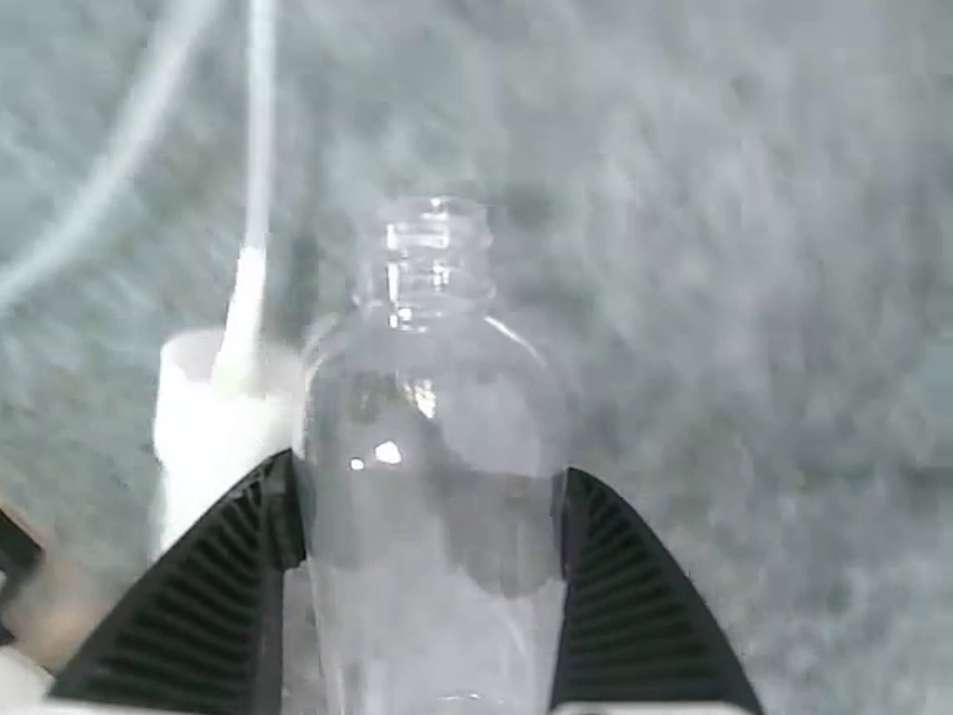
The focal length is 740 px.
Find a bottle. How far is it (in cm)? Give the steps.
Location: (430, 443)
Edge pixels: (298, 479), (564, 479)
Apparent span = 564 - 298 = 266 px
Actual span ≈ 4.6 cm
Distance = focal length * actual span / apparent span = 740 * 4.6 / 266 = 12.8 cm
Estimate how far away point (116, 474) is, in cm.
14.3
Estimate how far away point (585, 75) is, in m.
0.110
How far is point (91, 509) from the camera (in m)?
0.147
